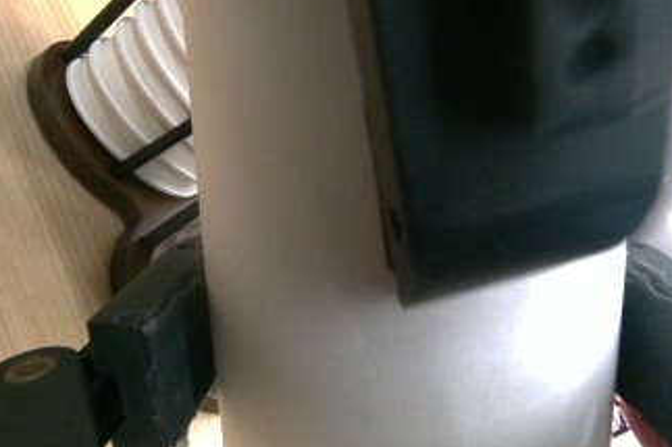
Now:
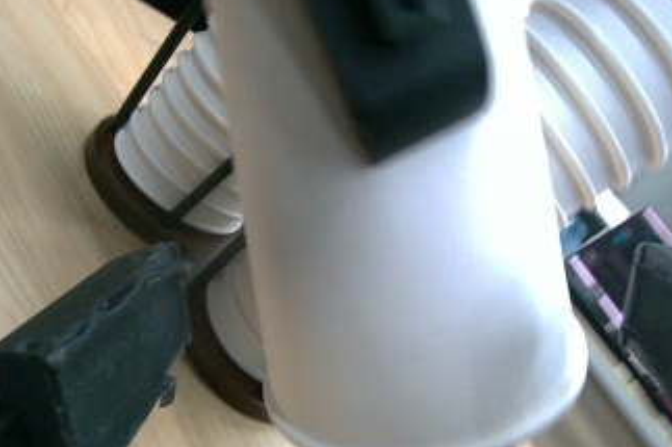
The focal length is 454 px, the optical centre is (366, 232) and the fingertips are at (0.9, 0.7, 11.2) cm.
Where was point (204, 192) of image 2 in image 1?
[165, 146]
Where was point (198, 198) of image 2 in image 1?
[157, 152]
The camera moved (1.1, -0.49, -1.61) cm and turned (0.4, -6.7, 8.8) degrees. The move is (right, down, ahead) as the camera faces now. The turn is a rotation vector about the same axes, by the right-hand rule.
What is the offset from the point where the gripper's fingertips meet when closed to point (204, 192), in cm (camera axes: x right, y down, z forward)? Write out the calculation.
In image 1: (165, 146)
Lens distortion: small
Without the rotation = (165, 146) rotated by (-0.4, 6.7, -8.8) degrees = (216, 179)
Shift in y = 179 - 192 = -13 px
Pixels from centre = 179 - 232 = -53 px
Depth = (focal length · move down - pixels from centre · move ahead) / shift = (454 · (-0.49) - (-53) · (-1.61)) / (-13) = (-222.46 - 85.33) / (-13) = -307.79 / (-13) = 23.7 cm
Right of the camera = (x - centre x) · depth / focal length = (204 - 366) · 23.7 / 454 = -8.5 cm
Down from the camera = (y - centre y) · depth / focal length = (192 - 232) · 23.7 / 454 = -2.1 cm
From the fingertips = (right, down, depth) - fingertips = (-8.5, -2.1, 23.7) - (0.9, 0.7, 11.2) = (-9.4, -2.8, 12.5) cm
Would closing now pinch that exact spot? no
